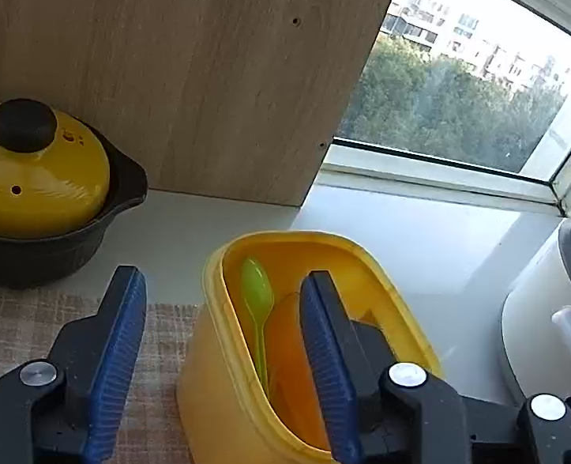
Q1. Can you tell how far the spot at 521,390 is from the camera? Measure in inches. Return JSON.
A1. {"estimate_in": 17.2}

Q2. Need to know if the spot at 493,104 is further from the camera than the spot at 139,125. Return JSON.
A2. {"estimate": true}

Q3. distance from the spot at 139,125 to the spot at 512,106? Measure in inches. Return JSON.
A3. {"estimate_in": 23.4}

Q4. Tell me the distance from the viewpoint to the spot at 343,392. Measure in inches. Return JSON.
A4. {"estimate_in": 3.3}

